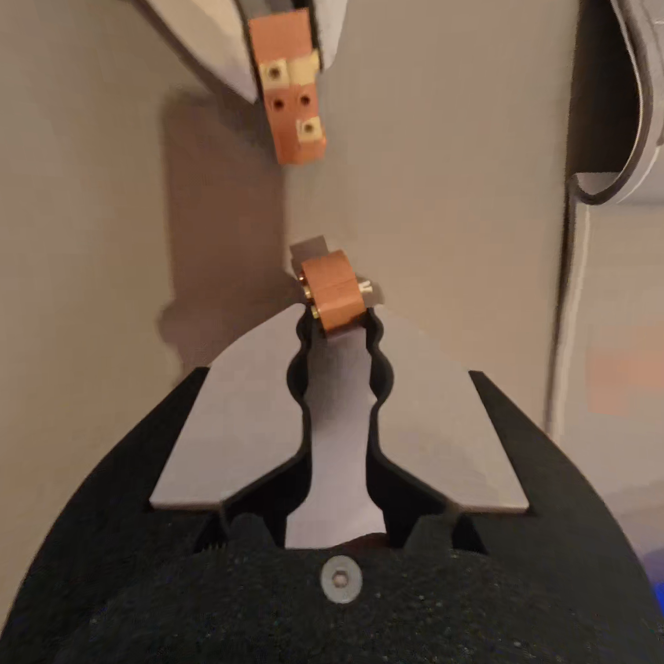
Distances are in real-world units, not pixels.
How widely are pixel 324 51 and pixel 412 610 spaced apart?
0.14 m

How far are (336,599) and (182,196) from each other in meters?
0.15

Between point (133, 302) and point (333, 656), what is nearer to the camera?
point (333, 656)

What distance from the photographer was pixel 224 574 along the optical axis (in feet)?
0.16

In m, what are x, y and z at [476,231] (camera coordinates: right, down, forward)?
(0.070, -0.048, 0.170)

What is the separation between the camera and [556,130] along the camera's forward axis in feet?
0.54

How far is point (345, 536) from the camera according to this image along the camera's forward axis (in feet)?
0.64

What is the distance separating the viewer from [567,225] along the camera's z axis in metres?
0.18

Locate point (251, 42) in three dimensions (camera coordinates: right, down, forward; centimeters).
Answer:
(-2.3, -8.2, 10.2)

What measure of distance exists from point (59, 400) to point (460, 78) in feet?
0.75

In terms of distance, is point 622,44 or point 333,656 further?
point 622,44

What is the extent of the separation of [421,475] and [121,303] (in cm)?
14.5

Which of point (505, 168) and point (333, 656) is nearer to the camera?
point (333, 656)

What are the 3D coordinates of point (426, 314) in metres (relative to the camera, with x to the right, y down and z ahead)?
(0.047, -0.008, 0.175)

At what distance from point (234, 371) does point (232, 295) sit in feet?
0.25

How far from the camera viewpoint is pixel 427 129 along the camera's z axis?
158 mm

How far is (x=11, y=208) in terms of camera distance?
0.470 feet

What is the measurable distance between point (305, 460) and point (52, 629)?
0.04 metres

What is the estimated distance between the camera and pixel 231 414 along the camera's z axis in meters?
0.08

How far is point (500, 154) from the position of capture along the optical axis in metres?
0.17

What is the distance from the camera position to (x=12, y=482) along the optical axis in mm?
163
